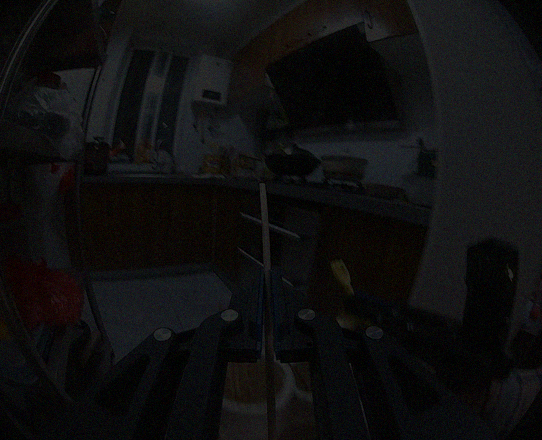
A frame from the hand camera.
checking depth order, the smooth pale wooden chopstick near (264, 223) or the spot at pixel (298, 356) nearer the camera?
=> the spot at pixel (298, 356)
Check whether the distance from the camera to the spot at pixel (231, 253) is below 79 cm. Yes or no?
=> no
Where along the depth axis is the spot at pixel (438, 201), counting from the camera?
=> about 34.5 cm
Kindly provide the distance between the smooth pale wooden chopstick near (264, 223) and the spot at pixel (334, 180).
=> about 97.2 cm
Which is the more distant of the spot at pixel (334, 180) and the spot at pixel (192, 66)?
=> the spot at pixel (192, 66)
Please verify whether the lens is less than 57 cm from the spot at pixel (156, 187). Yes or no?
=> no
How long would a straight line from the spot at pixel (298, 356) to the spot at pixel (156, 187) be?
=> about 154.8 cm
